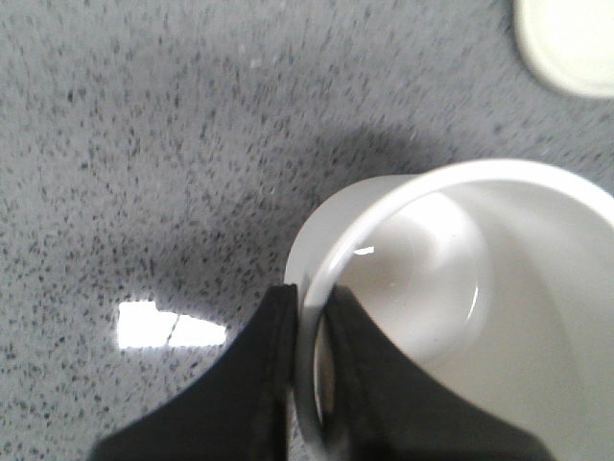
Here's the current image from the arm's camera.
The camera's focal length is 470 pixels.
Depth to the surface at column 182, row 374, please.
Looks like 0.191 metres.
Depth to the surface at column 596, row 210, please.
Looks like 0.116 metres.
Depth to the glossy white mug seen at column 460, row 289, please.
Looks like 0.190 metres.
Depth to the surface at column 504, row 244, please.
Looks like 0.172 metres.
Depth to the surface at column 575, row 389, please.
Looks like 0.143 metres.
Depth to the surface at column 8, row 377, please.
Looks like 0.185 metres.
